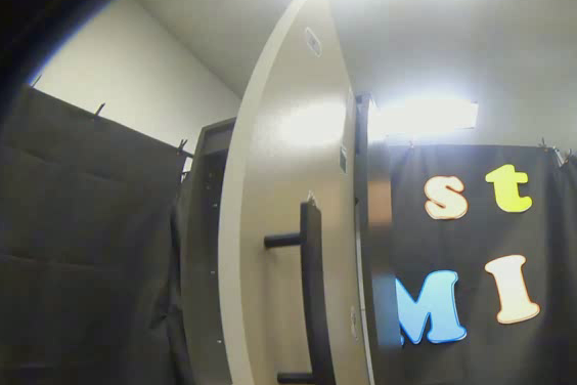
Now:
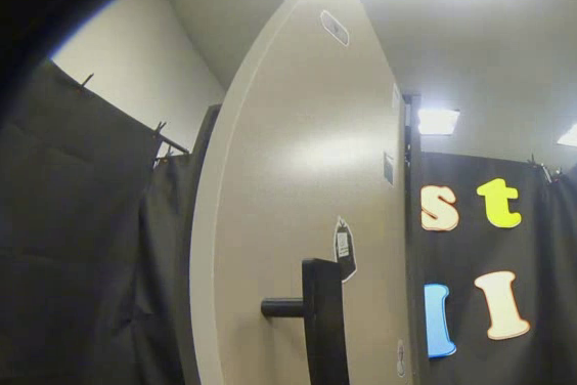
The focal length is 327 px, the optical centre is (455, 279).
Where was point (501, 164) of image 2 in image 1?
[511, 150]
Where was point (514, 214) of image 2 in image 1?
[524, 198]
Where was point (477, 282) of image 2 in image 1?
[487, 267]
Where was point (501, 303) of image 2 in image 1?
[511, 287]
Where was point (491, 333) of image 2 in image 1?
[501, 317]
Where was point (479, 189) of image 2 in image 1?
[487, 177]
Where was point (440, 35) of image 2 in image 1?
[442, 31]
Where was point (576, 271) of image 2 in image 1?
out of view
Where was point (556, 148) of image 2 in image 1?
out of view
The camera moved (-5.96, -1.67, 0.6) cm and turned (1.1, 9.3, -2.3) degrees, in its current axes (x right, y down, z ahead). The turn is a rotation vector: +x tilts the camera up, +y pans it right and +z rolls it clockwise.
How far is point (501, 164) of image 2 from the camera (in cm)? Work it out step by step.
Same point in image 1: (511, 150)
Lens distortion: too large to triangulate
Estimated depth ~ 52.9 cm
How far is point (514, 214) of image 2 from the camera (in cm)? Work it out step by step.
Same point in image 1: (524, 198)
Lens distortion: too large to triangulate
Estimated depth ~ 50.3 cm
